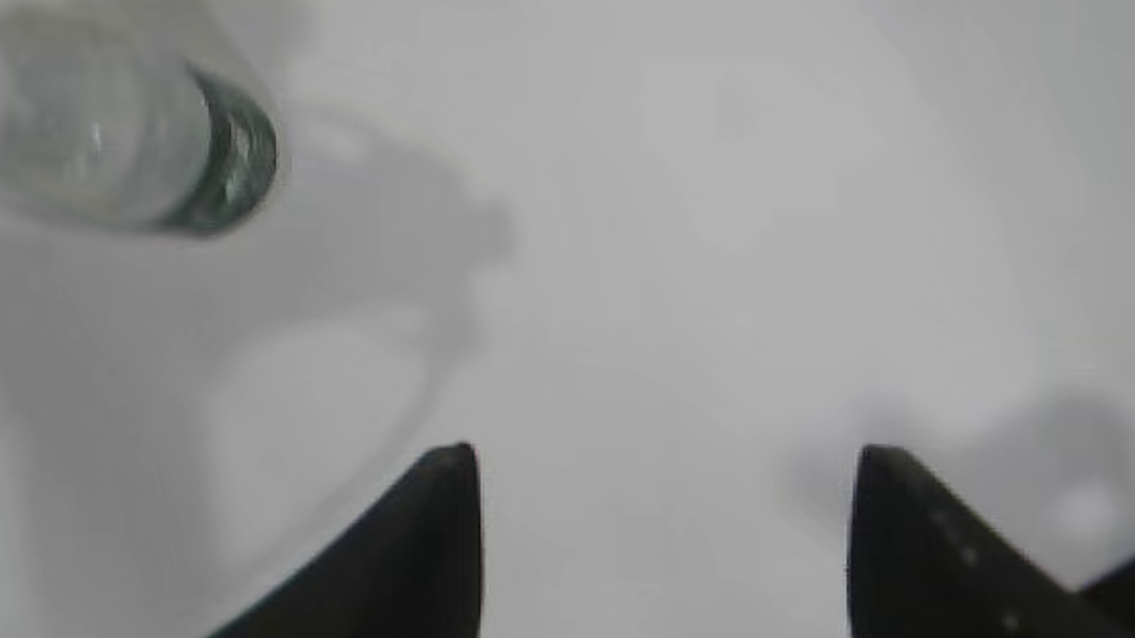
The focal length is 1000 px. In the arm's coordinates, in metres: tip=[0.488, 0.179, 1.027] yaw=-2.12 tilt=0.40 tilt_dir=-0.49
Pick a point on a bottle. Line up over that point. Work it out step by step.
Bottle: pixel (131, 148)
Spot straight below the gripper: (670, 364)
Error right in the image ≈ -0.142 m
Error up in the image ≈ 0.065 m
Image right, in the arm's axes = (cos(yaw), sin(yaw)) = (cos(-2.12), sin(-2.12)) = (-0.522, -0.853)
Image up, in the arm's axes = (-sin(yaw), cos(yaw)) = (0.853, -0.522)
Move = error right × image right + error up × image up = -0.142 × (-0.522, -0.853) + 0.065 × (0.853, -0.522) = (0.130, 0.087) m
Goal = tip + move = (0.488, 0.179) + (0.130, 0.087) = (0.618, 0.266) m
Distance to move = √(0.130² + 0.087²) = 0.156 m
Lined up already (within 0.02 m)? 0.156 ≥ 0.02, so no
